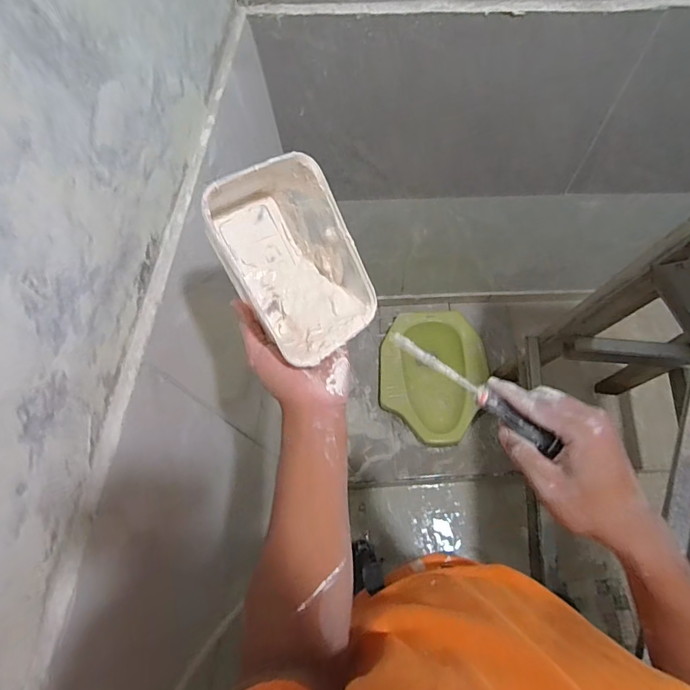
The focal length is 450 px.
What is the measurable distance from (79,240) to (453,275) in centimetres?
119.9

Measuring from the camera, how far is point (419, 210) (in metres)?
1.191

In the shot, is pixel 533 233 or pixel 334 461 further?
pixel 533 233

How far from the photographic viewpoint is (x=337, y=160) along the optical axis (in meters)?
0.999

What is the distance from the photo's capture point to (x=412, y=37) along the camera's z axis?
74.8cm

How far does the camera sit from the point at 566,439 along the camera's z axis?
34.7cm

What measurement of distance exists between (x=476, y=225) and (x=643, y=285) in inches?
25.67

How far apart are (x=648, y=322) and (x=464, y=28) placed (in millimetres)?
1203

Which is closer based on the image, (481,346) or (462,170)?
(462,170)

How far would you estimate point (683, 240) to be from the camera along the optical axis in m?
0.552

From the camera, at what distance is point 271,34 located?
0.748 metres

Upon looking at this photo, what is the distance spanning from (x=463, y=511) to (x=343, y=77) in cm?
123.3

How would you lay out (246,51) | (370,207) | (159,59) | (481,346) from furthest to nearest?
1. (481,346)
2. (370,207)
3. (246,51)
4. (159,59)

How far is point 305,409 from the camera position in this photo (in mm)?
425

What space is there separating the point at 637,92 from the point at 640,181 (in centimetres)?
27.0

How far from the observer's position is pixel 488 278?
4.771ft

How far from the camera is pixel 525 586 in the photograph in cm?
45.5

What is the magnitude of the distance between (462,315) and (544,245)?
35.4 centimetres

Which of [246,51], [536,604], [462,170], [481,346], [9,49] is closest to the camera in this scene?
[9,49]

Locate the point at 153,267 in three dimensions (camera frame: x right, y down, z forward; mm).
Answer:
(-214, -89, 526)

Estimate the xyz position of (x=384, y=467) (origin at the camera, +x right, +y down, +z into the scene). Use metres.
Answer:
(0.126, 0.376, 1.403)

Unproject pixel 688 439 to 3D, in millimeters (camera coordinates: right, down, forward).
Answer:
(423, 116, 524)

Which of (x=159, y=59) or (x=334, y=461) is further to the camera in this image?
(x=159, y=59)
